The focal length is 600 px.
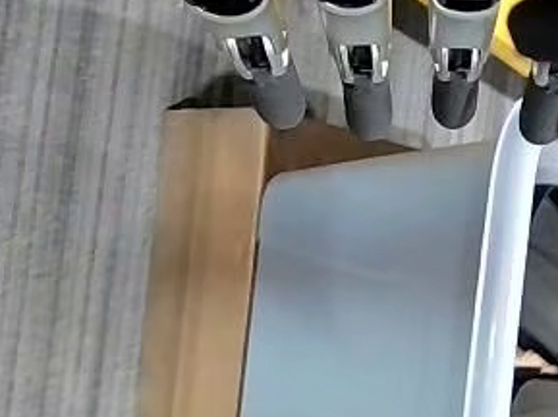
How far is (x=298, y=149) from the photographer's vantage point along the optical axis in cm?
56.1

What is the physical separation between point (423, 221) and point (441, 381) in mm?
103

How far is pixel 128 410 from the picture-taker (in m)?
0.655

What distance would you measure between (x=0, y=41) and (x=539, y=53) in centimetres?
58.3

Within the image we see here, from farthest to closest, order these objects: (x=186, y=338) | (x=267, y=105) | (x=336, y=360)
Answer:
(x=186, y=338) > (x=336, y=360) > (x=267, y=105)

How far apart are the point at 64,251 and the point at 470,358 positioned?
1.377 feet

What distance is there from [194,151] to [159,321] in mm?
175

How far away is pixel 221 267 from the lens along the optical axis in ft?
1.863

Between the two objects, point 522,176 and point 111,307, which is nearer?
point 522,176

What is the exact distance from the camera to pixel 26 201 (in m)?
0.593

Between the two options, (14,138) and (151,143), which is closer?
(14,138)

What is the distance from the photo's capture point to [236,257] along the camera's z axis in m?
0.552

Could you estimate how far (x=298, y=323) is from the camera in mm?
487

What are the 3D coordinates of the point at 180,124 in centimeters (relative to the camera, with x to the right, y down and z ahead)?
(-9.3, -8.2, 63.6)

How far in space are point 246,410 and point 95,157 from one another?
0.920ft

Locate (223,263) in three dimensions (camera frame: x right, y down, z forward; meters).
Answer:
(-0.049, 0.051, 0.566)

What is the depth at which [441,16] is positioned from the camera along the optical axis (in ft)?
0.460

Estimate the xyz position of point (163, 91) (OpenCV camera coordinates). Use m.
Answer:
(-0.113, -0.117, 0.661)

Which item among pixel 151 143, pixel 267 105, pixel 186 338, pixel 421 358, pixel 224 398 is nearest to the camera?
pixel 267 105

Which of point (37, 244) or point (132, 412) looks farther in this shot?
point (132, 412)

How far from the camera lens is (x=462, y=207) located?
351mm

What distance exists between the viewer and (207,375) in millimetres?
569
